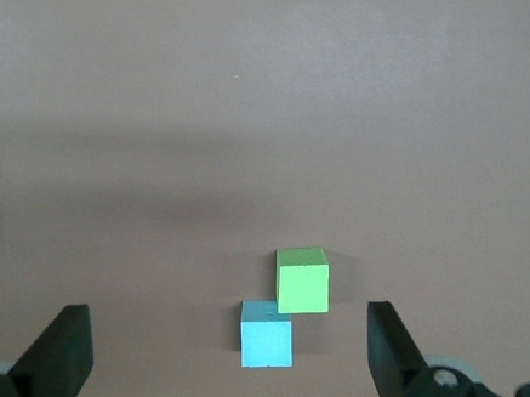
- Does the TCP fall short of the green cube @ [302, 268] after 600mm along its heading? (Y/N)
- N
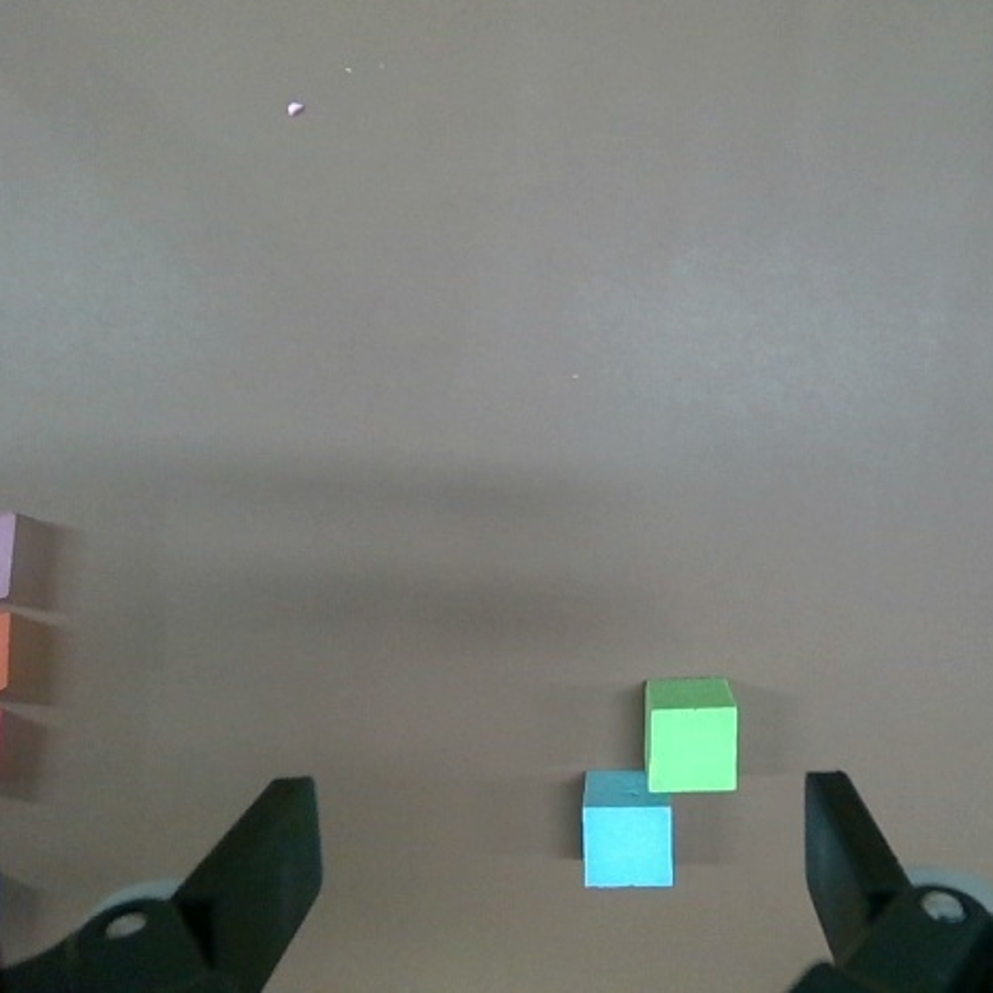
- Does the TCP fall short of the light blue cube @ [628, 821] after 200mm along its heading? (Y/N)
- Y
